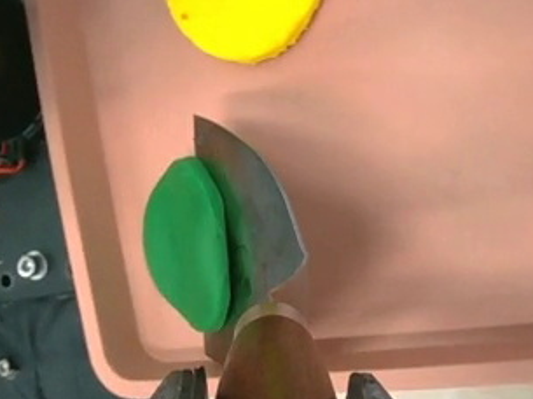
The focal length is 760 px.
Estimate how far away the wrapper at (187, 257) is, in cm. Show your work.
Real span ≈ 5.9 cm
Edge pixels: (182, 160), (191, 326)
Span in pixels = sqrt((191 - 182)^2 + (326 - 160)^2) = 166 px
Depth = focal length * real span / span in pixels = 760 * 5.9 / 166 = 27.0 cm
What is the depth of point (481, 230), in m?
0.253
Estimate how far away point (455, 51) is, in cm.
25.1
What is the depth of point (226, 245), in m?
0.255
